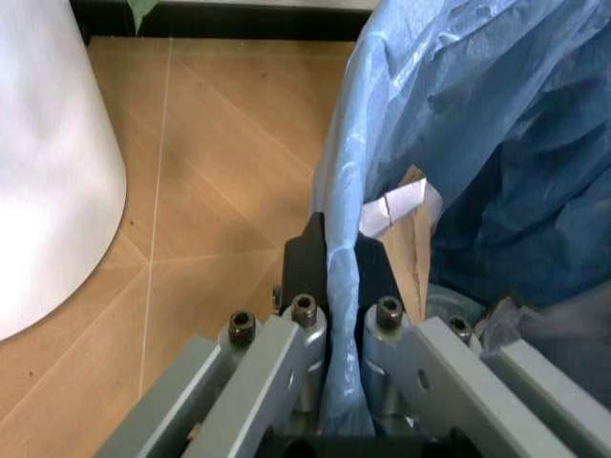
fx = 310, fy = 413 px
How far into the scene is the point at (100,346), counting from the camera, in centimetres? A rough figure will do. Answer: Approximately 41 centimetres.
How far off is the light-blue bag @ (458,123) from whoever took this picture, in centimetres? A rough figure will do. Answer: It's 18 centimetres away.
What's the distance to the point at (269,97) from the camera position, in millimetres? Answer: Roughly 652 millimetres.
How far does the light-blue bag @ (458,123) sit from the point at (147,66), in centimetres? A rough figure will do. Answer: Straight line: 65 centimetres.
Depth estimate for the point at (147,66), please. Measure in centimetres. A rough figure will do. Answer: Depth: 63 centimetres.
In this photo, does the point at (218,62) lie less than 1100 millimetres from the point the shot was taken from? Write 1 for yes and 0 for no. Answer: 1
